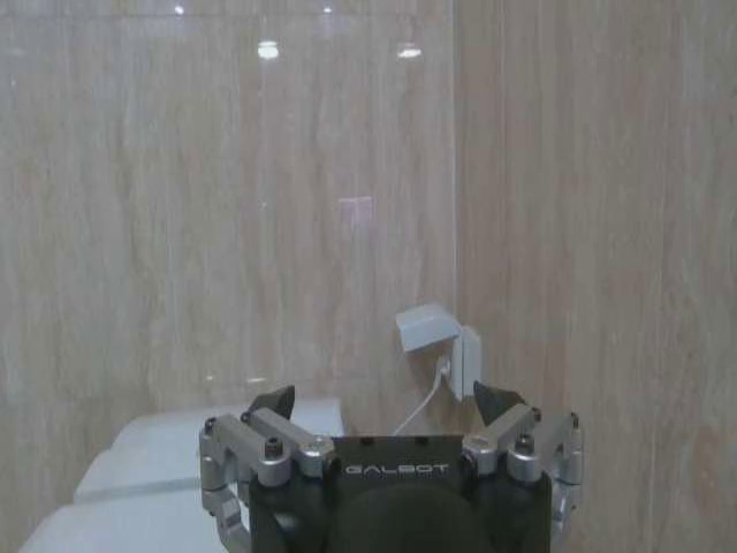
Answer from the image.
Prompt: Which is nearer to the camera, would you say: the spot at pixel (189, 243) or the spot at pixel (646, 199)?
Response: The spot at pixel (646, 199).

Prompt: How much more distant from the viewpoint is the spot at pixel (461, 130) than the spot at pixel (67, 525)? Give it in cm.
Response: 37.9 cm.

Prompt: The spot at pixel (632, 277) and the spot at pixel (17, 179): which one is nearer to the camera?
Response: The spot at pixel (632, 277).

